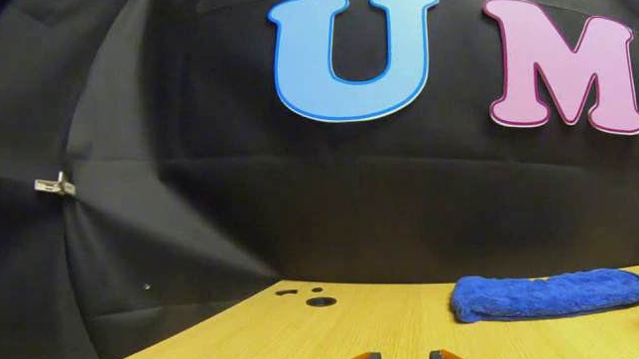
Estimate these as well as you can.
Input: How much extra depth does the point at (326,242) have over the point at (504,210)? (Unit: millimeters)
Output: About 94 millimetres
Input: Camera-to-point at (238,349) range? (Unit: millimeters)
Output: About 317 millimetres
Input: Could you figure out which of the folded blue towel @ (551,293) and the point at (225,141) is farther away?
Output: The point at (225,141)
